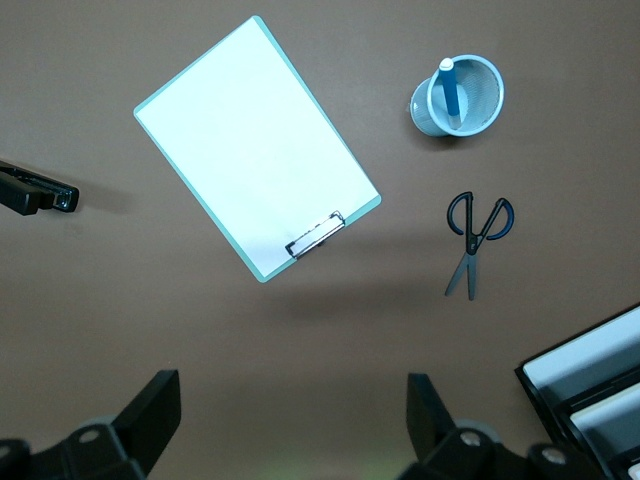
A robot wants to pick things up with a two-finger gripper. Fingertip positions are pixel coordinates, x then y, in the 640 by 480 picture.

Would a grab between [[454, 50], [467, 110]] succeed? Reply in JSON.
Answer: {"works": true}

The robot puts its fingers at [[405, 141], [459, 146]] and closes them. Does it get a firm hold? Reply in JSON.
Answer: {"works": false, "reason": "slips"}

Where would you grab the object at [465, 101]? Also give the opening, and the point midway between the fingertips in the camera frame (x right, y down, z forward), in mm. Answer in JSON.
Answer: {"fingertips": [[415, 120], [439, 112]], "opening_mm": 31, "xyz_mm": [129, -154, 475]}

